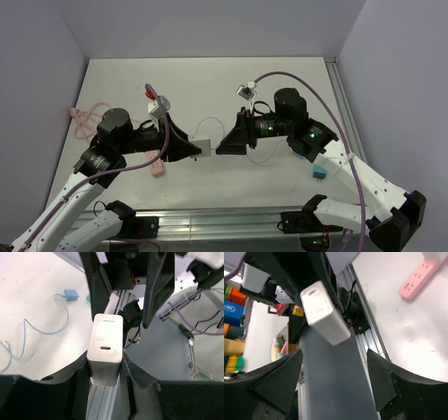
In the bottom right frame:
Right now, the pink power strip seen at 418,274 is 37.5 cm from the gripper tips.
